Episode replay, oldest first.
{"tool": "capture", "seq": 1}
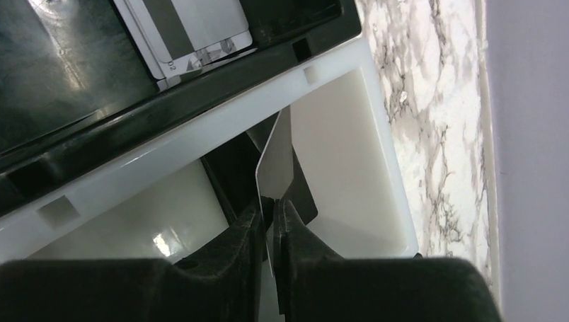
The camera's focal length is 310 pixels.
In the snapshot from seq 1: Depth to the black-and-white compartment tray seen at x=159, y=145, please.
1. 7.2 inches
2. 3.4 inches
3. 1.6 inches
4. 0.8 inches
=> 2
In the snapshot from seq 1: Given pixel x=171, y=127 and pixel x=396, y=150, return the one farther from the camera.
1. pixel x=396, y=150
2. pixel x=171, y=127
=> 1
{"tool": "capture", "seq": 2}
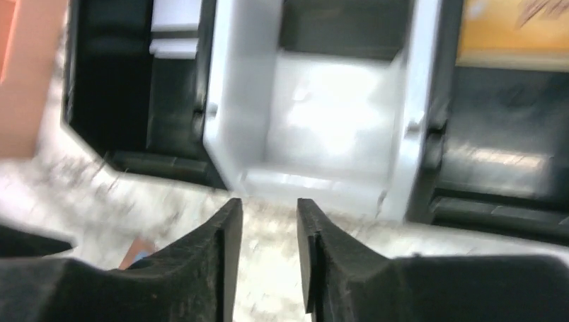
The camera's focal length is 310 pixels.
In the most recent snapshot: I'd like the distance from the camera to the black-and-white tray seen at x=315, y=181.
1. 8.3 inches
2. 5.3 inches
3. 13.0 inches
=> 1
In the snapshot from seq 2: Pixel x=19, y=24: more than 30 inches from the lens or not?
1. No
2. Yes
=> 1
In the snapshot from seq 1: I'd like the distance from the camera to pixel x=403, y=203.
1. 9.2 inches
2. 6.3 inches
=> 2
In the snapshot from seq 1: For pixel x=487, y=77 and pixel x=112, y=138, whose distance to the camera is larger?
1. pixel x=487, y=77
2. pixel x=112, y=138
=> 1
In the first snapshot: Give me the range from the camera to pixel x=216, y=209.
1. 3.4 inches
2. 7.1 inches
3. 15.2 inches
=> 2
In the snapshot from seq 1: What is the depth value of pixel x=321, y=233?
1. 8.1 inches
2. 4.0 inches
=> 1
